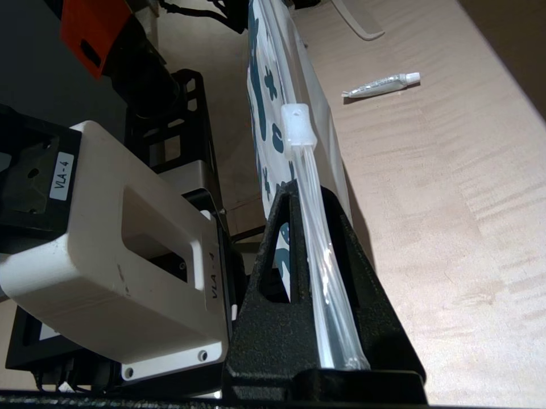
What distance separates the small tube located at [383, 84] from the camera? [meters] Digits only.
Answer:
0.349
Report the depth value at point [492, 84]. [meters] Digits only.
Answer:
0.316
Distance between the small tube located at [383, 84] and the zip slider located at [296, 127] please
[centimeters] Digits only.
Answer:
27.3
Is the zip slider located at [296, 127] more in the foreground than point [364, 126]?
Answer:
Yes.
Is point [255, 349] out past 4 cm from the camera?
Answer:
Yes.
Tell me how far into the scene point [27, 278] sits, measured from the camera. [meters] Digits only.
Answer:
0.235
